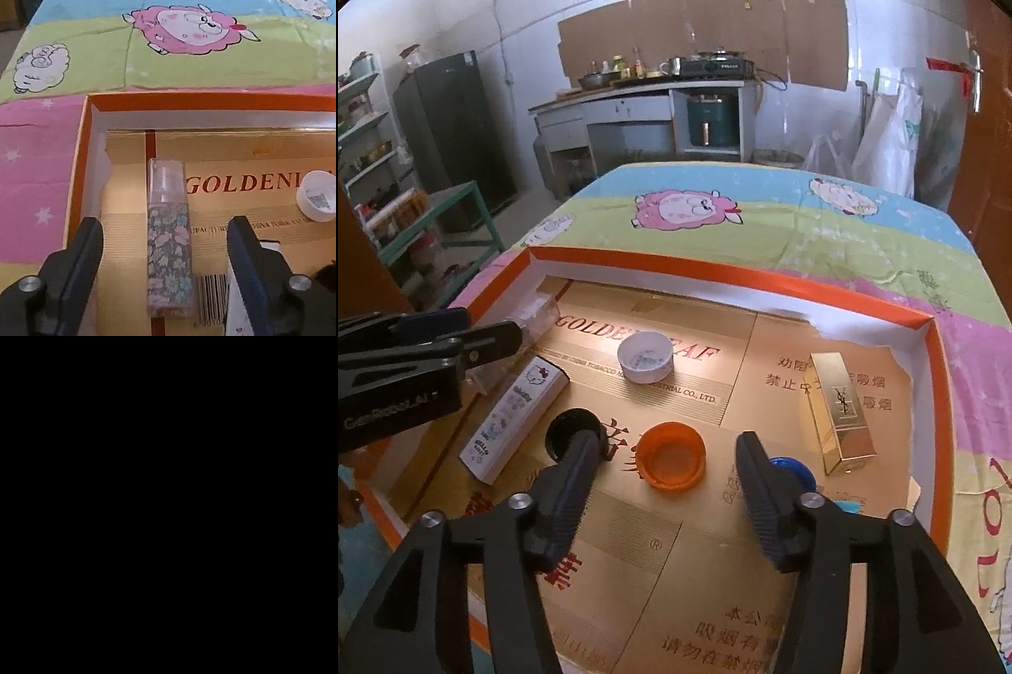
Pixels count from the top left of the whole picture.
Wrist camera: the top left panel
Range to the orange-rimmed tray at 270,100, in centimeters? Roughly is fine. Digits only.
Answer:
19
I'd like to know the width of the floral spray bottle at 169,245. Measure in centimeters. Roughly is fine. Digits only.
Answer:
2
For this image, determine the depth of the floral spray bottle at 169,245. Measure in centimeters. Roughly is fine. Digits only.
Answer:
13
